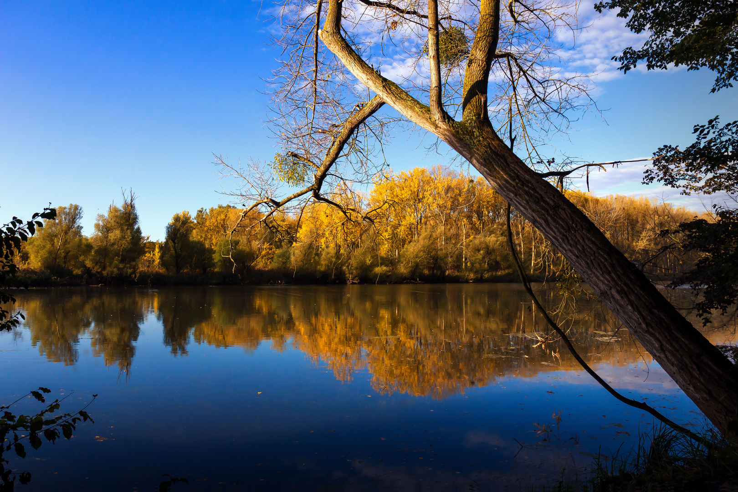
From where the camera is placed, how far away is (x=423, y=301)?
20.6m

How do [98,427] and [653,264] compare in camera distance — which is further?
[98,427]

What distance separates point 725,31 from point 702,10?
0.88 meters

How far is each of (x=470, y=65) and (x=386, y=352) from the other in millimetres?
6377

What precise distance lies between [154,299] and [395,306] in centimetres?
1142

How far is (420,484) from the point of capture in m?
3.88

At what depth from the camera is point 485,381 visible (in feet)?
23.5

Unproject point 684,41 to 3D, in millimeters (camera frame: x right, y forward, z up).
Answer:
(3866, 5633, 2500)

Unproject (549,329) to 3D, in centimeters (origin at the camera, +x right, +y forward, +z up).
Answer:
(468, 1193, -215)

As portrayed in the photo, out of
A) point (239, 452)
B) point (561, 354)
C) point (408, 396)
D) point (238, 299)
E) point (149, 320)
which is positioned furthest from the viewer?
point (238, 299)

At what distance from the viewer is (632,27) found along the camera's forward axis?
6.30 metres

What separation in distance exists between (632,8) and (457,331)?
796cm

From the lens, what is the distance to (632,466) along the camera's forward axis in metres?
3.99

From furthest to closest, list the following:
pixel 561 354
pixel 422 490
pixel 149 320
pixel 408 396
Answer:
1. pixel 149 320
2. pixel 561 354
3. pixel 408 396
4. pixel 422 490

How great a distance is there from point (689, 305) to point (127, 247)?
31399mm

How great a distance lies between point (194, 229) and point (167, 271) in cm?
1015

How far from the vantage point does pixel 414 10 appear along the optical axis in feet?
16.1

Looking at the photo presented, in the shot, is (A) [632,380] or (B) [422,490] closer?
(B) [422,490]

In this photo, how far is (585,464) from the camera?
13.8ft

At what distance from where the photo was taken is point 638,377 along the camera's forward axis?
7.36 m

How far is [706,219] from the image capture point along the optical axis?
4.66 metres

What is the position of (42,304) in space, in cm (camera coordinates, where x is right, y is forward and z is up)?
(-1266, 1786, -225)

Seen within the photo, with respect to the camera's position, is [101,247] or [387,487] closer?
[387,487]
